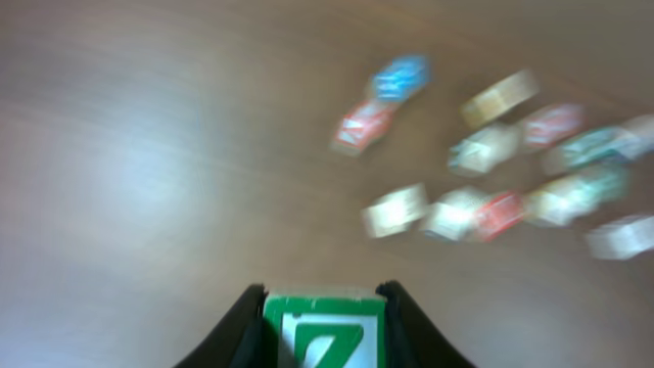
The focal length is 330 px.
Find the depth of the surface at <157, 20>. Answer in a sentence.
By my estimate, the surface at <157, 20> is 35.0 centimeters from the camera.
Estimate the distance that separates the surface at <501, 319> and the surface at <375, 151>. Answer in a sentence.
Measured in 3D, the distance from the surface at <501, 319> to the surface at <375, 151> is 21.9 centimeters.
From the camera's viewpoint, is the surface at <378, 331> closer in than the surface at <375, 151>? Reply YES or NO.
YES.
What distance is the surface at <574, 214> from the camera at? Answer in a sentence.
The camera sees the surface at <574, 214> at a depth of 37.5 centimeters.
